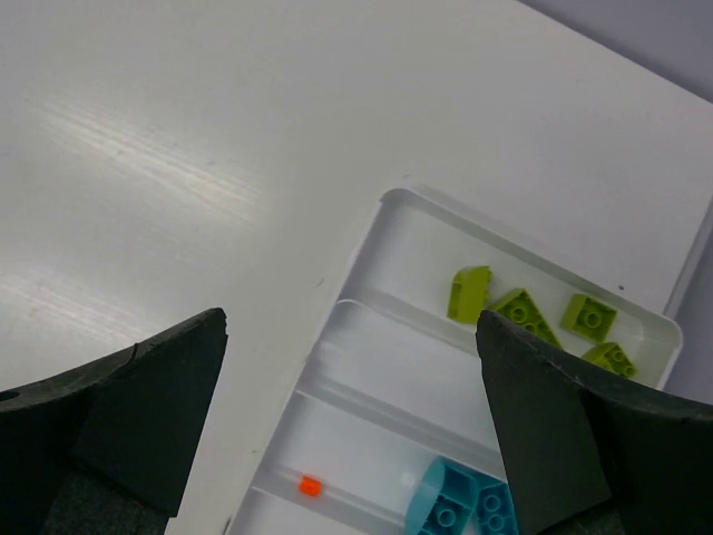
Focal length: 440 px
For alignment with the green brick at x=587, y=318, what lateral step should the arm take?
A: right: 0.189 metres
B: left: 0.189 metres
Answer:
A
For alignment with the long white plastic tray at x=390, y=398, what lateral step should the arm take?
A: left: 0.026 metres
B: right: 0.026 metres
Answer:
B
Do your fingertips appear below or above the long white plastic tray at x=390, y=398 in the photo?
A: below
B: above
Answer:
B
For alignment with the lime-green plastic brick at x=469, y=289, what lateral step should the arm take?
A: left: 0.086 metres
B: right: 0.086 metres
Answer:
B
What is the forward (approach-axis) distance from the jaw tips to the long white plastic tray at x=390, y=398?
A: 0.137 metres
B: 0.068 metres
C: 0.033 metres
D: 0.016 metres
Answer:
B
